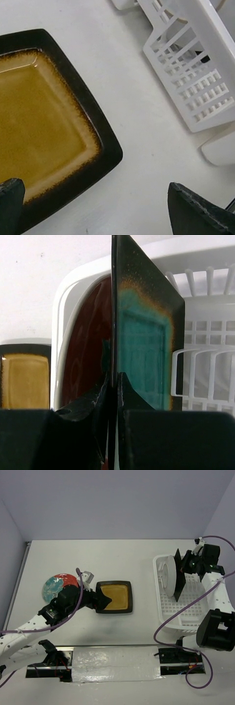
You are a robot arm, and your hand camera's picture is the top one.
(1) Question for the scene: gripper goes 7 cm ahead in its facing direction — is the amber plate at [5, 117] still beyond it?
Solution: yes
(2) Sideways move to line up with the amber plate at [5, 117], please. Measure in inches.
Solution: left: 4.2 in
